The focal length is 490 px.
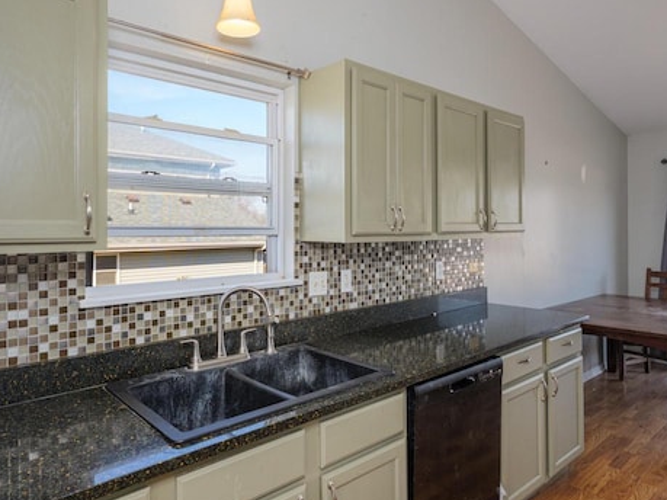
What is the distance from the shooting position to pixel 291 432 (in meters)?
1.40

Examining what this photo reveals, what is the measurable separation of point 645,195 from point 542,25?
2.46 m

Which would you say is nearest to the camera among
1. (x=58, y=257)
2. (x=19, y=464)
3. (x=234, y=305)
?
(x=19, y=464)

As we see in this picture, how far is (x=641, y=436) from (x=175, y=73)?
11.8ft

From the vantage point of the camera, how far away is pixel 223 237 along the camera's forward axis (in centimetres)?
206

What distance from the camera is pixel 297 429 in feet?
4.63

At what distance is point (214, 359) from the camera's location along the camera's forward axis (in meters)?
1.82

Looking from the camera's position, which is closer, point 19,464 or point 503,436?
point 19,464

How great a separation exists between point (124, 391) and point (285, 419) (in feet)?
1.76

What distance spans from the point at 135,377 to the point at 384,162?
4.15ft

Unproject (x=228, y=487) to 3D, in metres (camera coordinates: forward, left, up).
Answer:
(1.25, 0.27, -0.60)

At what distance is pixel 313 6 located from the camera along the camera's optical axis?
2228mm

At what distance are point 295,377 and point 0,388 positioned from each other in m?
1.02

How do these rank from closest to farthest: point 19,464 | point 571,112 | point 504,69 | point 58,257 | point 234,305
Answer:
point 19,464 < point 58,257 < point 234,305 < point 504,69 < point 571,112

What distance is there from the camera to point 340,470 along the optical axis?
1545mm

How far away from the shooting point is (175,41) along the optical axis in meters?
1.76

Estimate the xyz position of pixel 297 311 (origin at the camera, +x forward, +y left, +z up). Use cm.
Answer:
(220, 17, -27)

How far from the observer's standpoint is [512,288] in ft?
11.6

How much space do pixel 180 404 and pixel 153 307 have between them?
0.35 metres

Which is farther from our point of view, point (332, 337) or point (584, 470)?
point (584, 470)

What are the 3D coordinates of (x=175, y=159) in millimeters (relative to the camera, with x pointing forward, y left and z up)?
(1866, 621, 356)

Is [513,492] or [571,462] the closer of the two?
[513,492]

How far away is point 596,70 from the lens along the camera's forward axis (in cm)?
398
